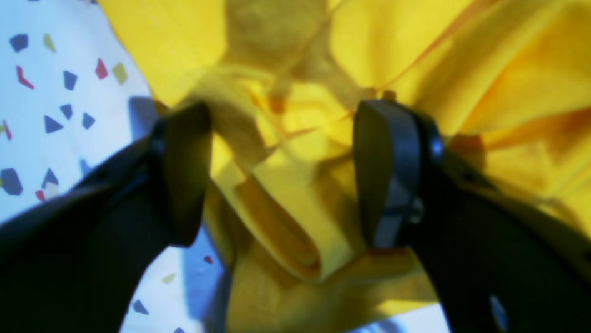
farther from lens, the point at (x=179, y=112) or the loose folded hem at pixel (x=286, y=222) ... loose folded hem at pixel (x=286, y=222)
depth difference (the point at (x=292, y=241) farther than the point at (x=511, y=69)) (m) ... 0.021
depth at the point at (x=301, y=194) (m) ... 0.108
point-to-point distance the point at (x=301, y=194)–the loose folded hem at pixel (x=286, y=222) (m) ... 0.013
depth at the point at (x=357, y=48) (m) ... 0.103
